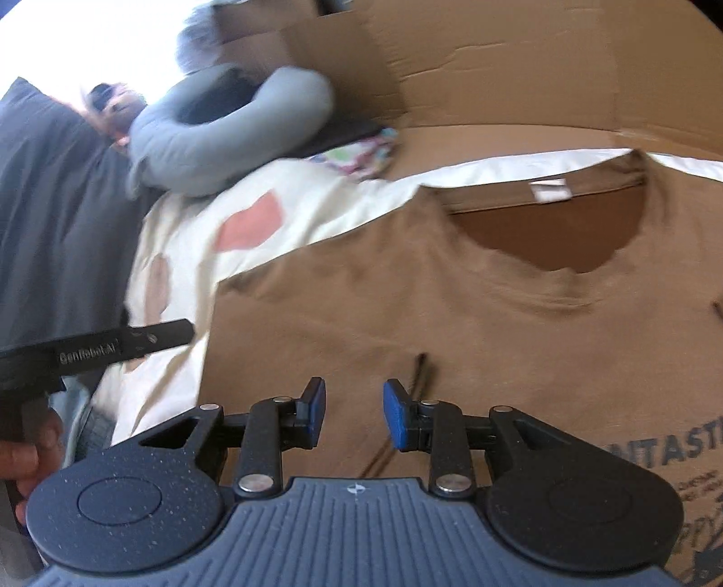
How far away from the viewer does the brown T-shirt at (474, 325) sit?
7.2 inches
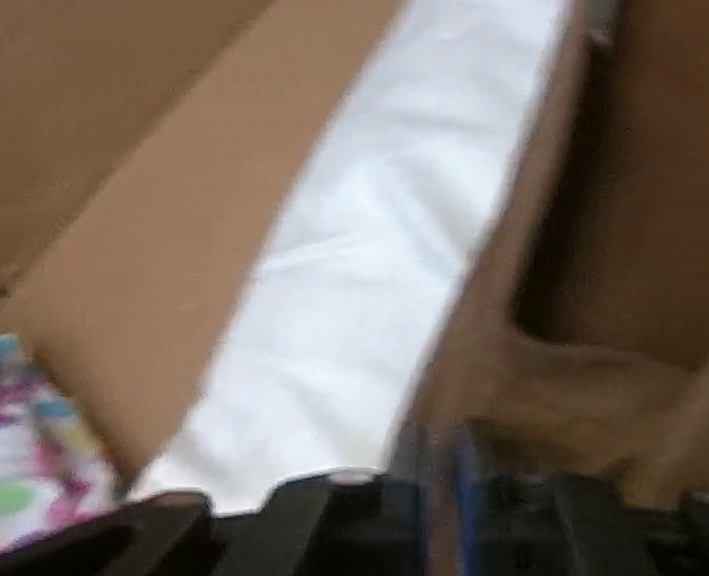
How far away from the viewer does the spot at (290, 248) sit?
9.5 inches
